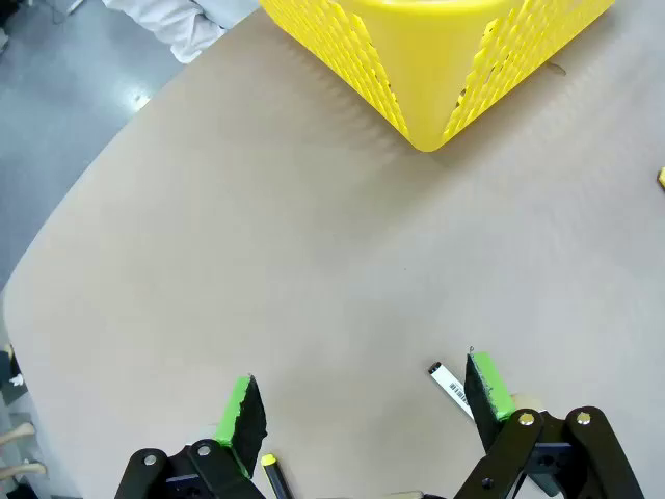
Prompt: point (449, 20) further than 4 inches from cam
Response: nope

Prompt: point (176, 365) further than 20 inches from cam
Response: nope

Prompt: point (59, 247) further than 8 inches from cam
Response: yep

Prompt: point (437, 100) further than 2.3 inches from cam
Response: yep

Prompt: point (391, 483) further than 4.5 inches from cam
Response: yep

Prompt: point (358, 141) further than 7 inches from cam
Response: yep

